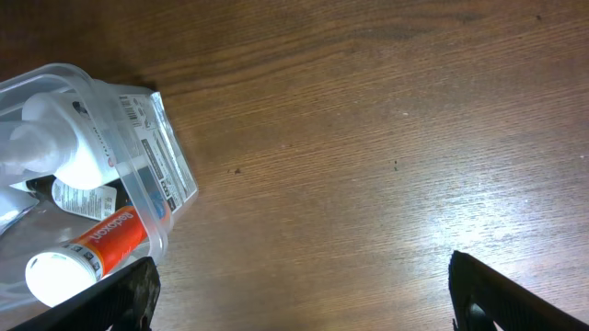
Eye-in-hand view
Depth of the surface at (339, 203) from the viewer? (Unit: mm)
277 mm
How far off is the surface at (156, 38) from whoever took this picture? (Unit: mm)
252 mm
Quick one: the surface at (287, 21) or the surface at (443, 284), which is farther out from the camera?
the surface at (443, 284)
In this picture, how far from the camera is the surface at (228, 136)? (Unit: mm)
268 mm
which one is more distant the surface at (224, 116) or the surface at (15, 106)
the surface at (224, 116)
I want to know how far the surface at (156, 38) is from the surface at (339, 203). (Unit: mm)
215 mm
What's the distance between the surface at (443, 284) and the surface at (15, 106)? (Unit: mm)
362 mm
